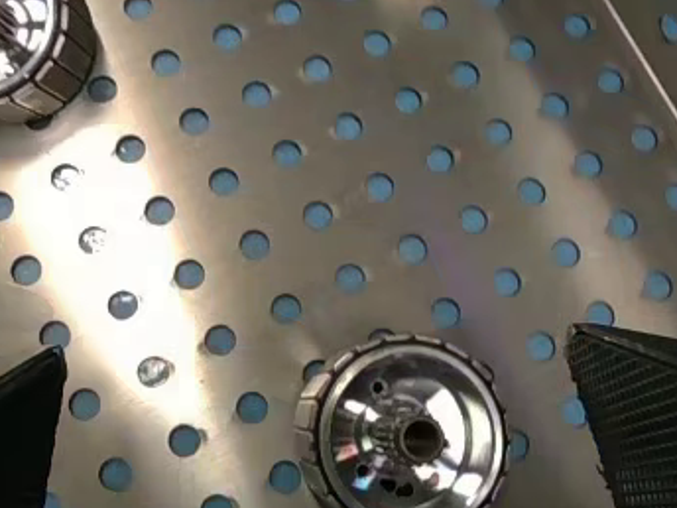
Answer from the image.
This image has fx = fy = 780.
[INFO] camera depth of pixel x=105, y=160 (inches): 7.6
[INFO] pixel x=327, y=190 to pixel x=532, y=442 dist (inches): 3.2
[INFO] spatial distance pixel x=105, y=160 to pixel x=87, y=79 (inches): 0.9
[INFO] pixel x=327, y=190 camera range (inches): 7.9
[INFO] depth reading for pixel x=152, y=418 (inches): 7.2
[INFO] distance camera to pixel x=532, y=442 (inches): 7.8
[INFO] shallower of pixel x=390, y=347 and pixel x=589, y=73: pixel x=390, y=347
